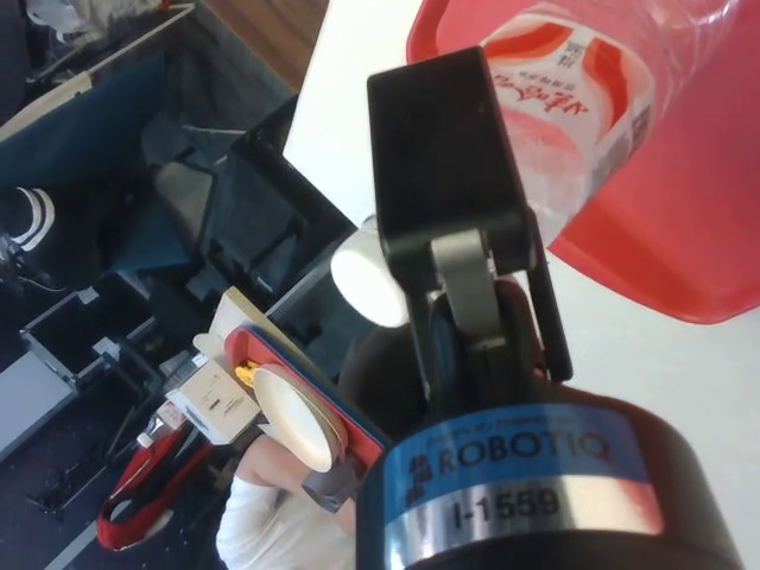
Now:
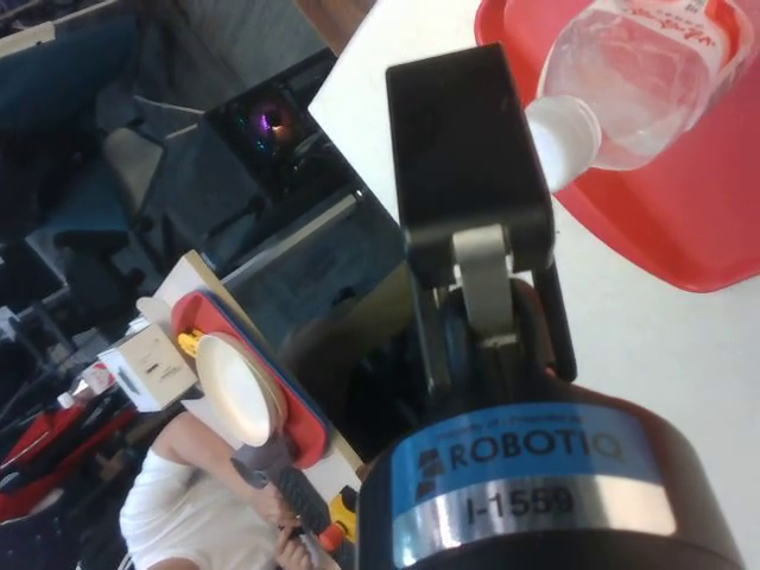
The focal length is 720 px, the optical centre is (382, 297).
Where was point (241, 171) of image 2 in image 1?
[275, 196]
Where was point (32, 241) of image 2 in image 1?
[121, 272]
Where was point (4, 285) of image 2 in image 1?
[101, 318]
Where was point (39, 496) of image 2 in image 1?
[152, 520]
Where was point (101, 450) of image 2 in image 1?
[211, 463]
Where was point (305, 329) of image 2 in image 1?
[367, 340]
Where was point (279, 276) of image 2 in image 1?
hidden
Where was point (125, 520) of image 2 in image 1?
[221, 545]
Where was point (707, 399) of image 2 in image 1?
[744, 428]
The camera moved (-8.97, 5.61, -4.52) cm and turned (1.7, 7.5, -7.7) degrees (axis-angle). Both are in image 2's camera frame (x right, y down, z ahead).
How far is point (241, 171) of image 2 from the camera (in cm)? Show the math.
Same point in image 1: (275, 196)
Lens distortion: small
Corrected for the turn = (275, 196) rotated by (-1.7, -7.5, 7.7) degrees = (191, 195)
Shift in x = 191 − 241 = -50 px
Pixels from centre = 191 − 382 = -191 px
Depth = (focal length × move right − pixels from centre × move ahead) ÷ shift = (720 × (-8.97) − (-191) × (-4.52)) ÷ (-50) = (-6458.4 − 863.32) ÷ (-50) = -7321.72 ÷ (-50) = 146.4 cm
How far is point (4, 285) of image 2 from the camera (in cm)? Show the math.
Same point in image 1: (101, 318)
Lens distortion: small
Corrected for the turn = (101, 318) rotated by (-1.7, -7.5, 7.7) degrees = (-16, 294)
Shift in x = -16 − 4 = -20 px
Pixels from centre = -16 − 382 = -398 px
Depth = (focal length × move right − pixels from centre × move ahead) ÷ shift = (720 × (-8.97) − (-398) × (-4.52)) ÷ (-20) = (-6458.4 − 1798.96) ÷ (-20) = -8257.36 ÷ (-20) = 412.9 cm
